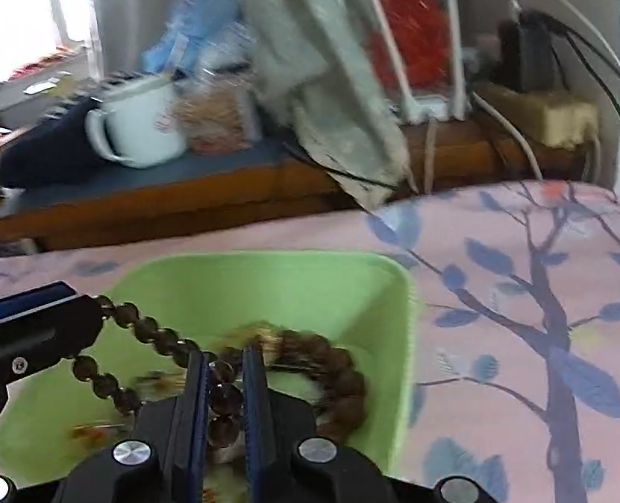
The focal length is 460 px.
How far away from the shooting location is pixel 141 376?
0.242 m

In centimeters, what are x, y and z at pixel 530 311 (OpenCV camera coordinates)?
(13.9, 3.6, 26.0)

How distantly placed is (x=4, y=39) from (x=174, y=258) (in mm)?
2027

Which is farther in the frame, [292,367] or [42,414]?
[292,367]

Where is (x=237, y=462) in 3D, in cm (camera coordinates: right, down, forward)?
(-2.9, 9.3, 18.5)

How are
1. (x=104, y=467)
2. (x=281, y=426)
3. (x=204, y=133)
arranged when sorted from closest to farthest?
(x=104, y=467), (x=281, y=426), (x=204, y=133)

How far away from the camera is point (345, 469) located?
7.5 centimetres

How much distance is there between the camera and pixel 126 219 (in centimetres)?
43.8

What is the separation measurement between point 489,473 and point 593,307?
140mm

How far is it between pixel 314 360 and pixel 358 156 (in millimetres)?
207

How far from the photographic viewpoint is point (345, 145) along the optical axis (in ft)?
1.254

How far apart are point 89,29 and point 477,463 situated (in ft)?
5.750

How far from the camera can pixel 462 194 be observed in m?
0.373

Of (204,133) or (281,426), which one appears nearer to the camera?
(281,426)

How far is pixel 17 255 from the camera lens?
429 millimetres

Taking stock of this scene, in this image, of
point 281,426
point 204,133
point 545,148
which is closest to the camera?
point 281,426

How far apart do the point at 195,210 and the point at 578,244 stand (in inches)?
13.49

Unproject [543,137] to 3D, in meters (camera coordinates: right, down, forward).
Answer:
(0.212, -0.098, 0.362)

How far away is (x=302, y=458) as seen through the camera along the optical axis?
3.05 inches

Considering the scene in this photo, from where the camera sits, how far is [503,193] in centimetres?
36.7

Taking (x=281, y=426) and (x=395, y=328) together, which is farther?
(x=395, y=328)

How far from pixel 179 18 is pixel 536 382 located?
3.549 ft

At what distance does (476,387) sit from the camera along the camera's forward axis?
0.714 feet
